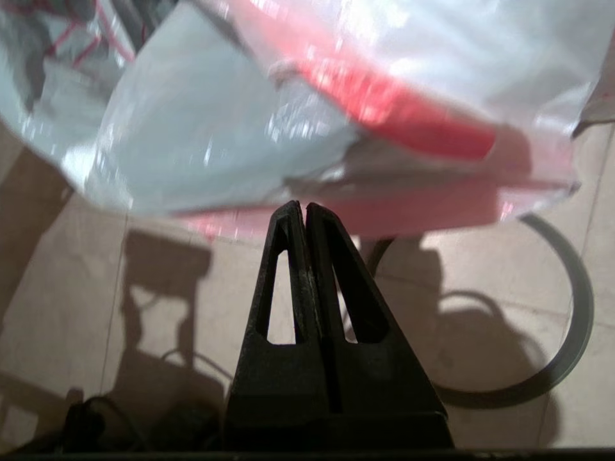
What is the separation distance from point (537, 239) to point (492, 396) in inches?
7.78

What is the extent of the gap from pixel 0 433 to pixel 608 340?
0.95 meters

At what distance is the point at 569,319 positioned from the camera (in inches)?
19.71

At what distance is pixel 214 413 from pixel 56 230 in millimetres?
397

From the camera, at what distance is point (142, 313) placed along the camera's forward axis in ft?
2.04

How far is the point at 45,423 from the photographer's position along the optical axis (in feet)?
2.19

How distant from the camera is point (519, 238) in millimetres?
510

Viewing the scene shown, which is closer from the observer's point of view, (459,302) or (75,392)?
(459,302)

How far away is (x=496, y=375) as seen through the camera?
1.696ft

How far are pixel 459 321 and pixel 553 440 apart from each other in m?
0.17

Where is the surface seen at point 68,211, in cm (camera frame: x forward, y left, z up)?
(64.7, 39.7, 3.1)

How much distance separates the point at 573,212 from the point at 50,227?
754mm

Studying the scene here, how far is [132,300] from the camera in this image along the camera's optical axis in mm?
624

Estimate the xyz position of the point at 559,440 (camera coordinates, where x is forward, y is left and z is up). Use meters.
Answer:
(0.504, -0.294, -0.247)

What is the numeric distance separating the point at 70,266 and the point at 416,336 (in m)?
0.55

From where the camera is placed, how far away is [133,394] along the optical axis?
2.053ft

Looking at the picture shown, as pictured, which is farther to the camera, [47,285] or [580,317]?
[47,285]

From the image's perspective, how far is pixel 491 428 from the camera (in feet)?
1.70

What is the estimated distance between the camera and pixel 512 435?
513mm

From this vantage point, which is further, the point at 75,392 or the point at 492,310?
the point at 75,392

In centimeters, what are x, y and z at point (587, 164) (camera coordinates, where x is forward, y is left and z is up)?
(49.5, -31.5, 7.5)
